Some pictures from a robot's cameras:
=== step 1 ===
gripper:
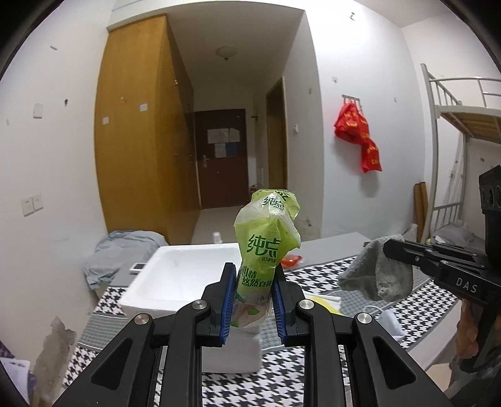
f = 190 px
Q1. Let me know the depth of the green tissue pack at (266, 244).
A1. 0.09 m

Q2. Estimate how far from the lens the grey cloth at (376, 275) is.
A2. 0.16 m

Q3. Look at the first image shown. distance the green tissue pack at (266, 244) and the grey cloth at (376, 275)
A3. 0.14 m

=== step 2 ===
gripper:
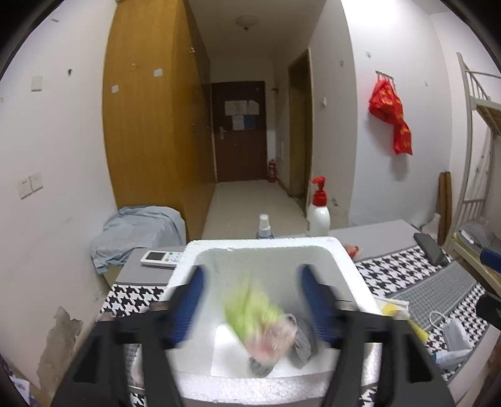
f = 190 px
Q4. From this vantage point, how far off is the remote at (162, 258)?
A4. 0.43 m

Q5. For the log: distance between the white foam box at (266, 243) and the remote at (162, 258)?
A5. 0.33 m

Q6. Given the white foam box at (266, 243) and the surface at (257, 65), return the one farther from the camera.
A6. the surface at (257, 65)

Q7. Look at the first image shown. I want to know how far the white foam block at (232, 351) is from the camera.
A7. 0.21 m

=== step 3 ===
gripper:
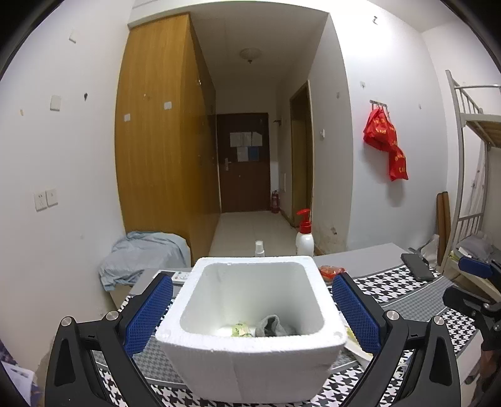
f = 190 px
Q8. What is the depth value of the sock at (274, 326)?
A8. 0.26 m

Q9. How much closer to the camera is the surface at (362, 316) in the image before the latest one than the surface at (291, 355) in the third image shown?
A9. 0.07 m

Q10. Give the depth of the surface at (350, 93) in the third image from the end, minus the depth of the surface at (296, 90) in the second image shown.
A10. -1.01 m

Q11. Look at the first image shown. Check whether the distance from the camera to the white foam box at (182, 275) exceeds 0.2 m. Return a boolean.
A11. true

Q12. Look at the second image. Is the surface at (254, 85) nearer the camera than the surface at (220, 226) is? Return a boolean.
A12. false

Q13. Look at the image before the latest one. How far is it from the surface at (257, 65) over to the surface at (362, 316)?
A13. 4.15 m

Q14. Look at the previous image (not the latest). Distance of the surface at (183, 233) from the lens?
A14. 1.34 m

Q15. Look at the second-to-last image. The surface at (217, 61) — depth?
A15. 2.80 m

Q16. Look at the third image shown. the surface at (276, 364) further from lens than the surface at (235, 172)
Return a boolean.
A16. false

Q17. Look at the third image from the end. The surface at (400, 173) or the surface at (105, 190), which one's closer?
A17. the surface at (105, 190)

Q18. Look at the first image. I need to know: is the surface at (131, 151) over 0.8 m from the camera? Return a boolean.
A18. true

